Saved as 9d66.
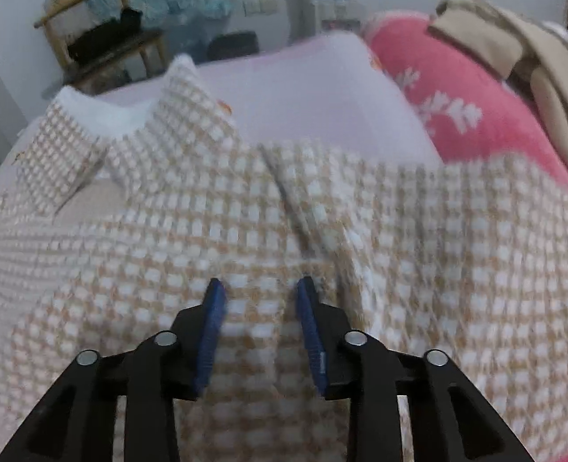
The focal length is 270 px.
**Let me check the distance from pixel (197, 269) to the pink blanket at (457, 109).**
23.6 cm

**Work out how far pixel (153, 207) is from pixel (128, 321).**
7.5 cm

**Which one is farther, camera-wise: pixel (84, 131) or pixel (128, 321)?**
pixel (84, 131)

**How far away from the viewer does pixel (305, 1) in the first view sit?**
98.5 cm

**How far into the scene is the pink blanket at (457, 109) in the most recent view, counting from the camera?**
18.2 cm

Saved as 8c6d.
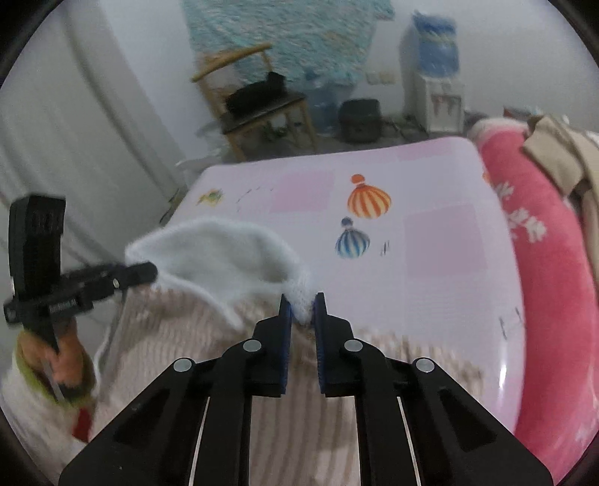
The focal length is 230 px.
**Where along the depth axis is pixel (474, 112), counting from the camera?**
100.1 cm

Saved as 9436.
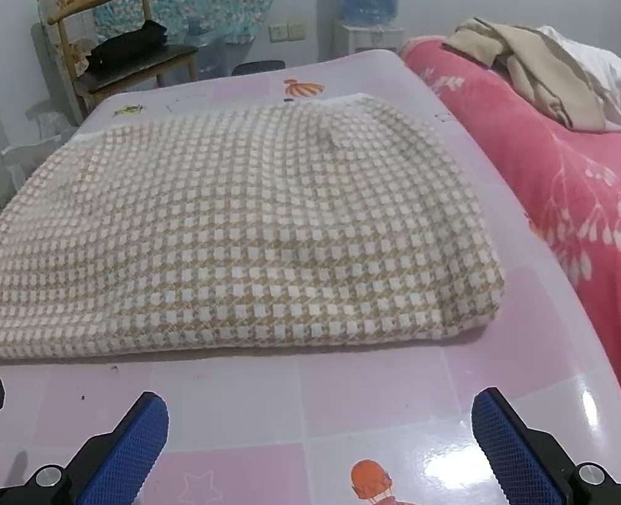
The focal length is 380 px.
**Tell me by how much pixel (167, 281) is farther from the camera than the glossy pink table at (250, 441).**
4.4 cm

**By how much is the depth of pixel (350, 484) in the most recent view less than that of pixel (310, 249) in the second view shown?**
11.3 cm

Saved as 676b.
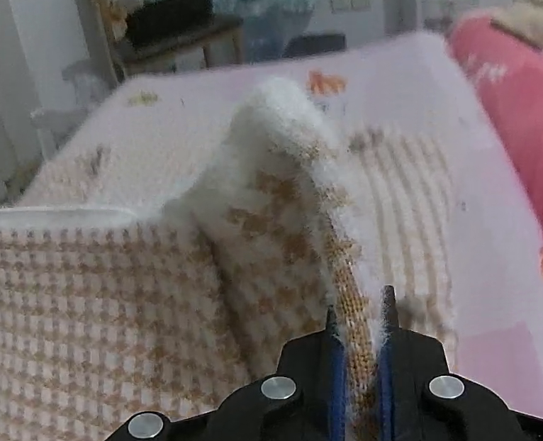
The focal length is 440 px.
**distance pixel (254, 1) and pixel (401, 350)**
178.4 cm

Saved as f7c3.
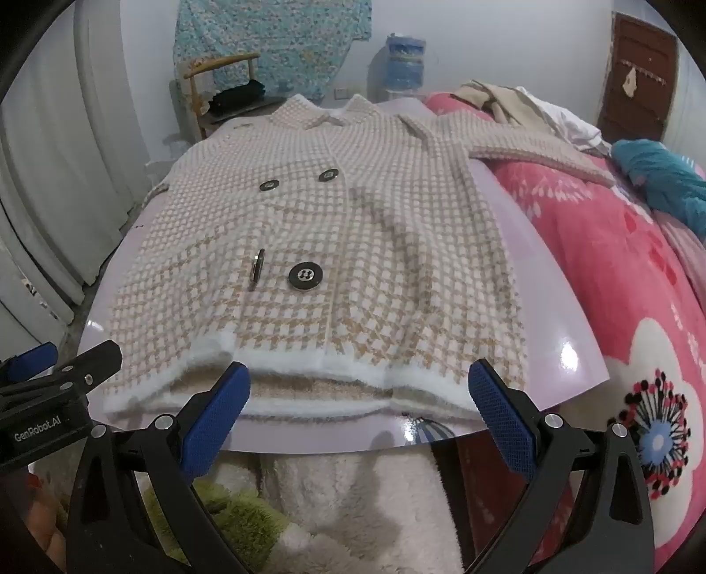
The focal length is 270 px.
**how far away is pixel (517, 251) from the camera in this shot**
24.8 cm

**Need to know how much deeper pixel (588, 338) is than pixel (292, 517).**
5.1 cm

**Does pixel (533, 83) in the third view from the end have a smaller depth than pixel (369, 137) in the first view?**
no

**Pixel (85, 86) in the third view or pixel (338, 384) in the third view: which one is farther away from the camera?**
pixel (85, 86) in the third view

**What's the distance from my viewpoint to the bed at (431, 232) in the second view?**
24.4 cm

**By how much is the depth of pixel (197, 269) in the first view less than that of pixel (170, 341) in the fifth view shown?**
4.7 cm

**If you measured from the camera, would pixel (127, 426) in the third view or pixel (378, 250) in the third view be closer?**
pixel (127, 426) in the third view

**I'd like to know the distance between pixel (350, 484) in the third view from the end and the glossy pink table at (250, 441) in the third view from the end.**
6.3 cm

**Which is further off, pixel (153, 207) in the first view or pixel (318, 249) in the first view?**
pixel (153, 207) in the first view

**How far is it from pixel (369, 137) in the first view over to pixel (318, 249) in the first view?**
9.7 cm

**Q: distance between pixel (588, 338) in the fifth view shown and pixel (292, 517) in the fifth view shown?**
29.6 cm

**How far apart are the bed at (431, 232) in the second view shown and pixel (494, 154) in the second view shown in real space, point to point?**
20.1 cm

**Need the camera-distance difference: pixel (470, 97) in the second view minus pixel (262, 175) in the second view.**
50.9 cm

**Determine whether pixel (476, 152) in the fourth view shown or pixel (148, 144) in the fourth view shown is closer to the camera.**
pixel (476, 152) in the fourth view shown

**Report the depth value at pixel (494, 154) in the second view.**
25.4 cm

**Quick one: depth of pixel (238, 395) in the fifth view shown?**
9.6 cm

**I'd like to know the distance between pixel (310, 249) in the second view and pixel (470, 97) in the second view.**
151.6 cm

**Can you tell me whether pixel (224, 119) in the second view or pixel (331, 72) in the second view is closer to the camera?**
pixel (224, 119) in the second view

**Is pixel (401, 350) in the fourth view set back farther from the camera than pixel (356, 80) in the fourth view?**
no

